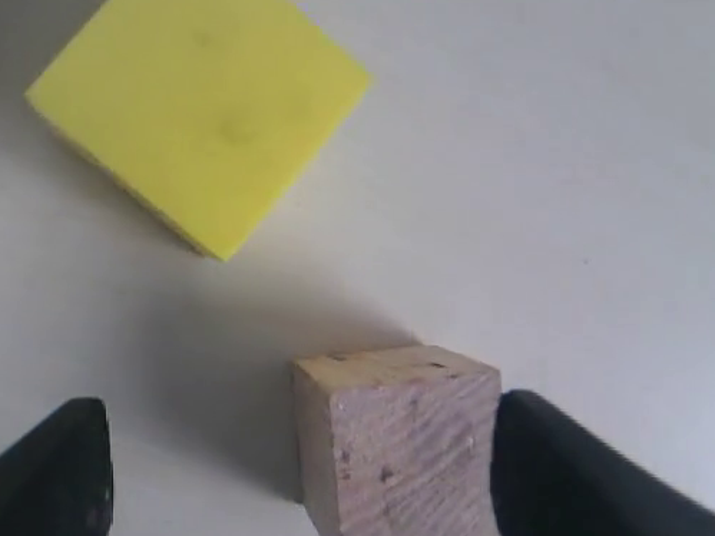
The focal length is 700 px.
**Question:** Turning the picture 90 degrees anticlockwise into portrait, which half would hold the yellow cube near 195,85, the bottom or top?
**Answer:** bottom

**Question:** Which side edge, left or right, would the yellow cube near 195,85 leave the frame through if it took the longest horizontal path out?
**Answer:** right

